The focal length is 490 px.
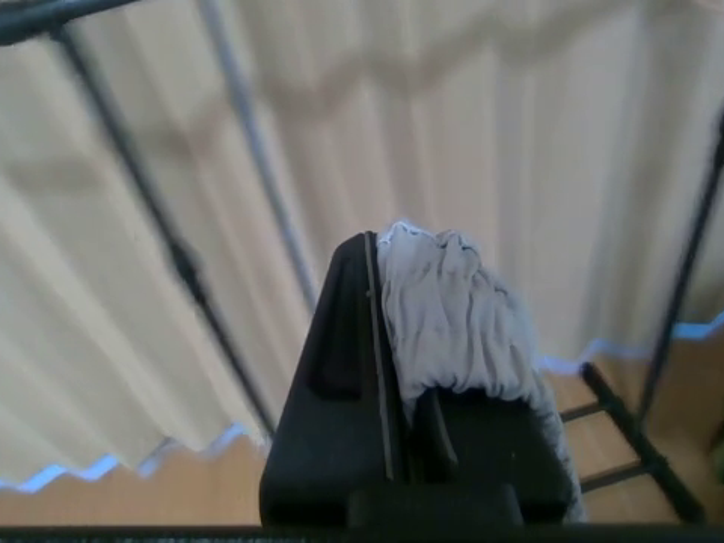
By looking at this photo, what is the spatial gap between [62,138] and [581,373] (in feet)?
4.149

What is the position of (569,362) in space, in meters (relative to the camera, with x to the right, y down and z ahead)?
(0.544, 0.239, 1.323)

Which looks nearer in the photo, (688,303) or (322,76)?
(322,76)

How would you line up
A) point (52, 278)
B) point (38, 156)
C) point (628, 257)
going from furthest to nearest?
1. point (628, 257)
2. point (52, 278)
3. point (38, 156)

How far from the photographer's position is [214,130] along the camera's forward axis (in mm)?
787

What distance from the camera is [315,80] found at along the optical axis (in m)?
0.786

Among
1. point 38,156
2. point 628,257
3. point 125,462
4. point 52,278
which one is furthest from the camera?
point 125,462

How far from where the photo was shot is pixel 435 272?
9.6 cm

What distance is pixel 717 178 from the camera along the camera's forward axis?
706 millimetres

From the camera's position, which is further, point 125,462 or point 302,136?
point 125,462

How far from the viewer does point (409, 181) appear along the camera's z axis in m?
0.933

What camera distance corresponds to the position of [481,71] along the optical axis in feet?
2.578

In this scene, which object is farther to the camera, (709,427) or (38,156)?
(709,427)

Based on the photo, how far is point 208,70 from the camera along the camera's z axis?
2.331 feet

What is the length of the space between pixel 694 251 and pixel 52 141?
102.2 centimetres

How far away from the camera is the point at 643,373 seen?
128.6cm

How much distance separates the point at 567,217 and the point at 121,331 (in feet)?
3.099

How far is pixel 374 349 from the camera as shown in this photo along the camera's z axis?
87mm

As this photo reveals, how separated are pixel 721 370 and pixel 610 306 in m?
0.328

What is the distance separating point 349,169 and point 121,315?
1.795 feet

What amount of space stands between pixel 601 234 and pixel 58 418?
4.317 feet

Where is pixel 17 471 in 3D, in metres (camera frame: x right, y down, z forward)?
(-0.941, 0.546, 1.325)

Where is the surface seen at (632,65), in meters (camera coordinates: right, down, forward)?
(0.438, -0.334, 0.816)
